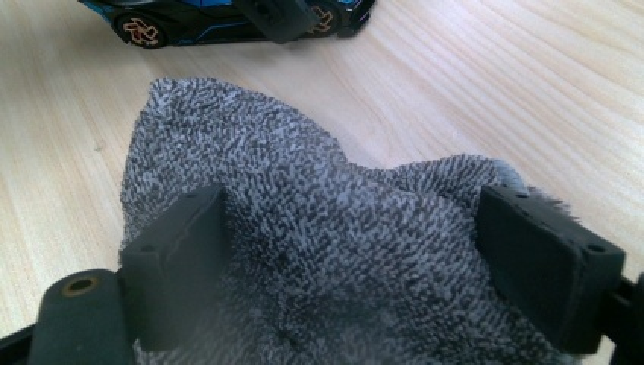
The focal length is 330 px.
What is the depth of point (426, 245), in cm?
8.4
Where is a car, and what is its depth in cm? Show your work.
Pixel: (152, 23)
Edge pixels: (111, 24), (363, 24)
Size in pixels = 363 − 111 = 252 px
Physical size ≈ 12.7 cm
Distance from the camera = focal length × physical size / size in pixels = 330 × 12.7 / 252 = 16.6 cm
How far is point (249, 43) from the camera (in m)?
0.18
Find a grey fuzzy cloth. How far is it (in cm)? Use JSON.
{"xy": [354, 285], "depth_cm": 8.3}
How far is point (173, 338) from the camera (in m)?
0.06
